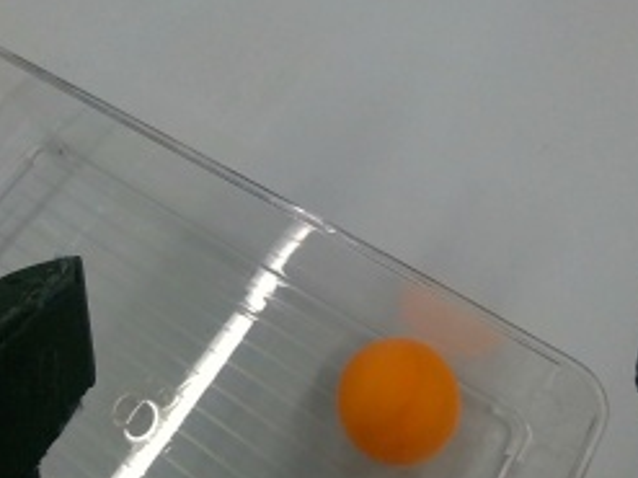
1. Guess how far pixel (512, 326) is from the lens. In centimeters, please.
21.5 centimeters.
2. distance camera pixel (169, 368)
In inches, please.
8.8 inches.
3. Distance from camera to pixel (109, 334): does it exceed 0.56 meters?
Nope.
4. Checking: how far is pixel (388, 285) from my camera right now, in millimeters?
229 millimeters.
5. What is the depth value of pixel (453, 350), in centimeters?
21.5 centimeters.
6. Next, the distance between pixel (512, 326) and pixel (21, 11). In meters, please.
0.313 meters.
